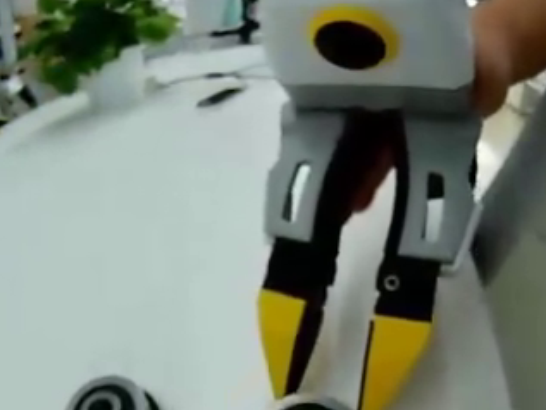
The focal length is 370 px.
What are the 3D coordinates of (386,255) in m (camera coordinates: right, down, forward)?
(0.041, 0.018, 0.128)

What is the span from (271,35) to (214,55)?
4.458 feet

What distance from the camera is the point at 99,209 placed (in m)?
0.318

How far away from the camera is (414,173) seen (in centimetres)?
13.1

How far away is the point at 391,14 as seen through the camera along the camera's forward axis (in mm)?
94

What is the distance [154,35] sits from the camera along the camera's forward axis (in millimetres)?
691

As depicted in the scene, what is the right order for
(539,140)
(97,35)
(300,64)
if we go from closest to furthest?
(300,64) < (539,140) < (97,35)

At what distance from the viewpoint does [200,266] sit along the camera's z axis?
0.757 feet

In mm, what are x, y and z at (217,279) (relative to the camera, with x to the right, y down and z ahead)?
(-34, 45, 217)

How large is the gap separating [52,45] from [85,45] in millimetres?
76

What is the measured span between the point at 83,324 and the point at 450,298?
0.218 metres

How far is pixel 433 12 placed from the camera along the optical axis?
0.091 m

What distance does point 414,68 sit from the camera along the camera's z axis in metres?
0.110

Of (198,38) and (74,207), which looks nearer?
(74,207)

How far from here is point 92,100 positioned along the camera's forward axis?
0.726 meters

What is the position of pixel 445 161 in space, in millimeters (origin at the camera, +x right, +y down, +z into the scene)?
(64, -18, 128)

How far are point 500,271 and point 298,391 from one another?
17.1 centimetres

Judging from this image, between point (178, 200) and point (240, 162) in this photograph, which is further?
point (240, 162)

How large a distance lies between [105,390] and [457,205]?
16.2 cm

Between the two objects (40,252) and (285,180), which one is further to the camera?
(40,252)

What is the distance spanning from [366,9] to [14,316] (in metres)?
0.266

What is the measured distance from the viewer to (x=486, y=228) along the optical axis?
0.240 metres

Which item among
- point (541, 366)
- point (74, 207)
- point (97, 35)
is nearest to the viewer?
point (541, 366)
